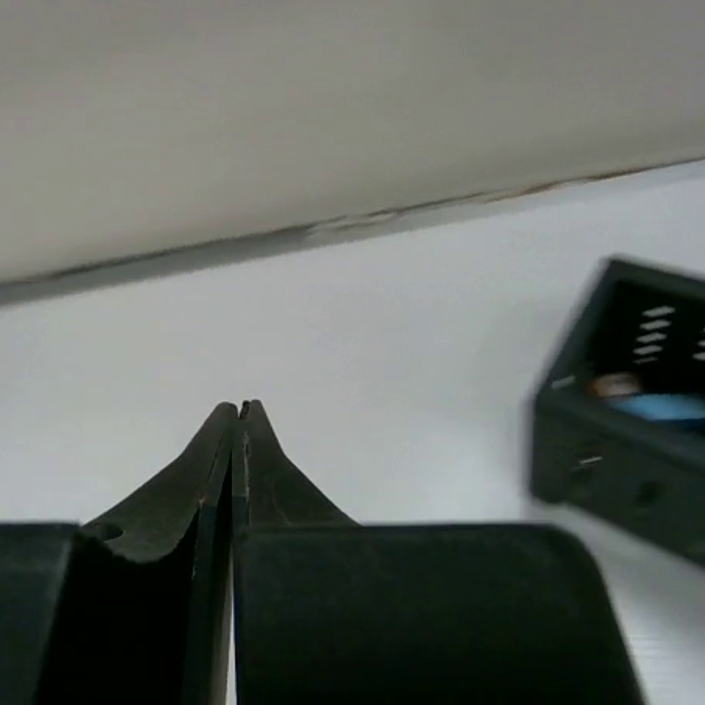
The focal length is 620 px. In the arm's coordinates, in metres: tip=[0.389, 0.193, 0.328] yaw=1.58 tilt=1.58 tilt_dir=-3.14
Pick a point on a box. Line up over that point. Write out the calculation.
Box: pixel (657, 425)
Spot straight below the gripper: (426, 675)
Error right in the picture ~ 0.136 m
Error up in the picture ~ 0.065 m
Picture right, in the arm's axes = (cos(yaw), sin(yaw)) = (cos(1.58), sin(1.58)) = (-0.009, 1.000)
Picture up, in the arm's axes = (-sin(yaw), cos(yaw)) = (-1.000, -0.009)
Move = error right * picture right + error up * picture up = 0.136 * (-0.009, 1.000) + 0.065 * (-1.000, -0.009) = (-0.066, 0.135) m
Goal = tip + move = (0.389, 0.193) + (-0.066, 0.135) = (0.323, 0.328) m
Length of the move = sqrt((-0.066)**2 + 0.135**2) = 0.150 m
Lined up already (within 0.02 m)? 0.150 >= 0.02, so no
